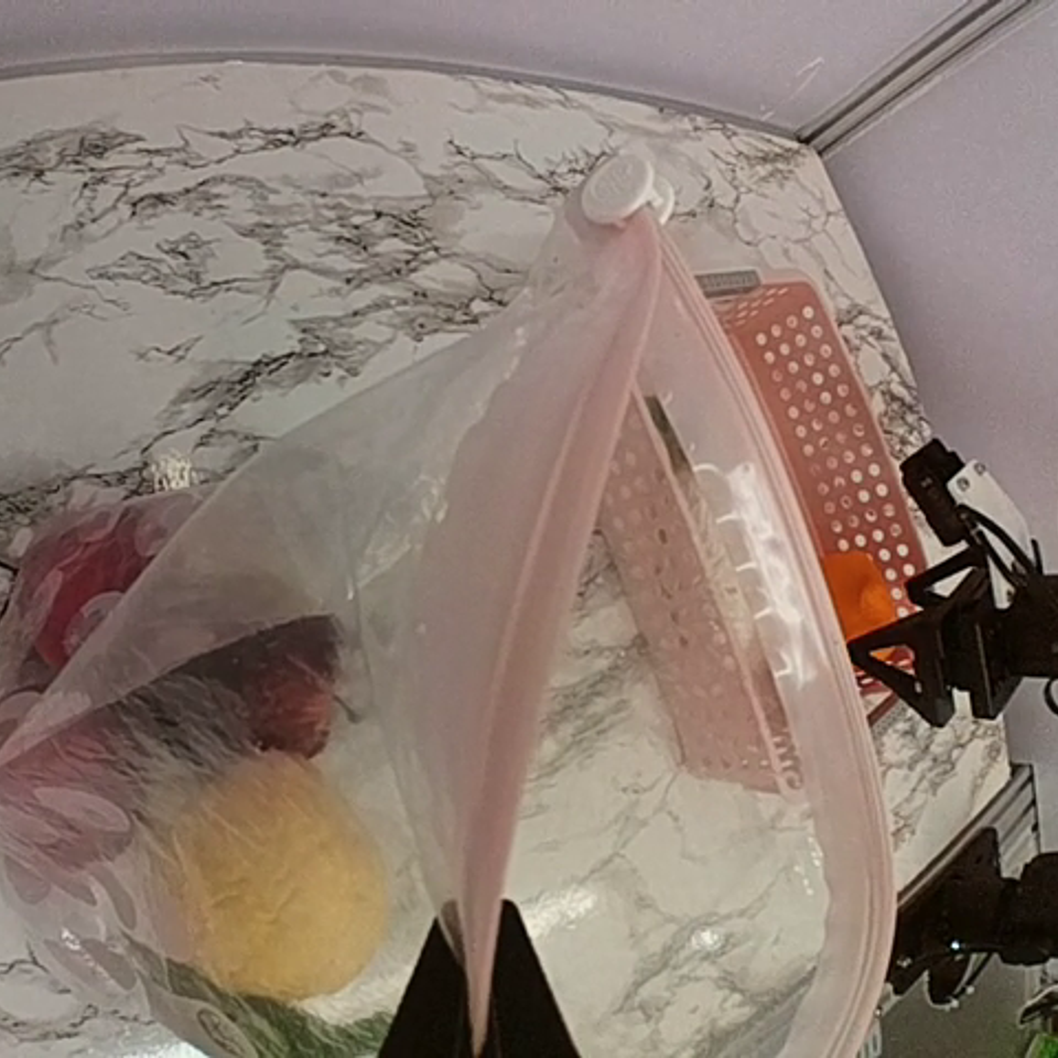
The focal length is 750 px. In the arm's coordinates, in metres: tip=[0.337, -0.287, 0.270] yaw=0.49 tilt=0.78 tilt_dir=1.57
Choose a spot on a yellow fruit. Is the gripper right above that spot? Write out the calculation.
Yellow fruit: pixel (270, 865)
Spot straight below the gripper: (304, 823)
Offset right in the image ≈ -0.011 m
Offset up in the image ≈ -0.012 m
Image right, in the arm's axes = (cos(yaw), sin(yaw)) = (cos(0.49), sin(0.49)) = (0.882, 0.471)
Image up, in the arm's axes = (-sin(yaw), cos(yaw)) = (-0.471, 0.882)
Move = offset right × image right + offset up × image up = -0.011 × (0.882, 0.471) + (-0.012) × (-0.471, 0.882) = (-0.004, -0.016) m
New position = tip + move = (0.337, -0.287) + (-0.004, -0.016) = (0.333, -0.303) m
Distance to move = √((-0.004)² + (-0.016)²) = 0.016 m
Lined up (within 0.02 m)? 0.016 < 0.02, so yes
